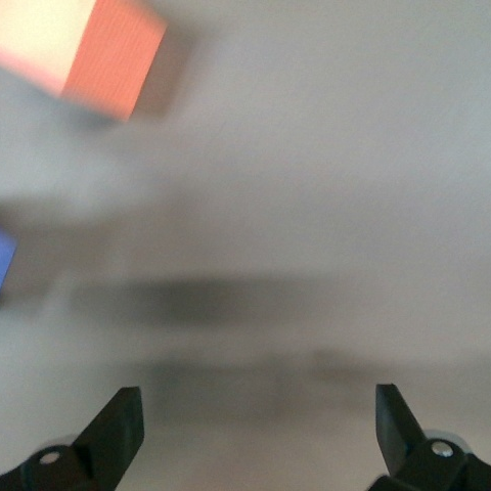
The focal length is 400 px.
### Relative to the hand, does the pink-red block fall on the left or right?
Left

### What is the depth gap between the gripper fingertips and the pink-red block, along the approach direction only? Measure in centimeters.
Approximately 6.6 cm

